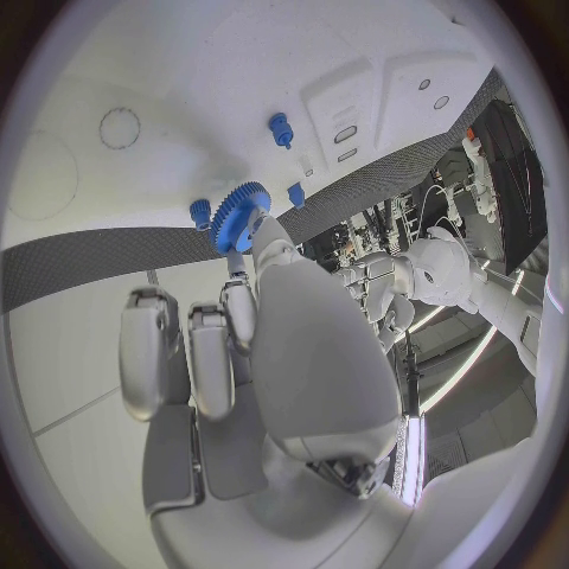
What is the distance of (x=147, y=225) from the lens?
0.430 ft

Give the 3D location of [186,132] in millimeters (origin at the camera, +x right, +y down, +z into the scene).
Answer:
(-57, -75, 72)

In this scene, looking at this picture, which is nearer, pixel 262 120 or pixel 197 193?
pixel 262 120

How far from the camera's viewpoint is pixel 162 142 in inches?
2.69

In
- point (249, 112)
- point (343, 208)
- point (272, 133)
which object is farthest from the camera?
point (343, 208)

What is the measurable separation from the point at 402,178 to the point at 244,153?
0.43 m

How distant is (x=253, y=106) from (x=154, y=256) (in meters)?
0.23

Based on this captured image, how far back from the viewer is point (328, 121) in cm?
10.4

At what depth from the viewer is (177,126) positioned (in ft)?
0.21

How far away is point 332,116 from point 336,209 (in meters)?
0.32

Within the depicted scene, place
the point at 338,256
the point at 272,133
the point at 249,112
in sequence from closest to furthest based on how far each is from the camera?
1. the point at 249,112
2. the point at 272,133
3. the point at 338,256

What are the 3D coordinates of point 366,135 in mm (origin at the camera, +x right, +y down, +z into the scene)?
(95, -130, 130)

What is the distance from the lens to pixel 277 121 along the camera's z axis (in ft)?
0.30

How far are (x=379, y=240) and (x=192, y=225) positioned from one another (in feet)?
2.50

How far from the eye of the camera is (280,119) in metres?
0.09

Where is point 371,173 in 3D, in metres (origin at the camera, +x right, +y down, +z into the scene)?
(0.174, -0.168, 0.247)

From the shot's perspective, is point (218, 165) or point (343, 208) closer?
point (218, 165)

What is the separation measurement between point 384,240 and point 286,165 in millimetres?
689

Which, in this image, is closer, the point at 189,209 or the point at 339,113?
the point at 339,113

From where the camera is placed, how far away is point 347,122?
0.11 metres

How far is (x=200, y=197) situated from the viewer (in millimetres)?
139

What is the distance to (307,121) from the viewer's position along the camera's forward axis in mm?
102

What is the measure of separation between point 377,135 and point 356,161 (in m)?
0.05
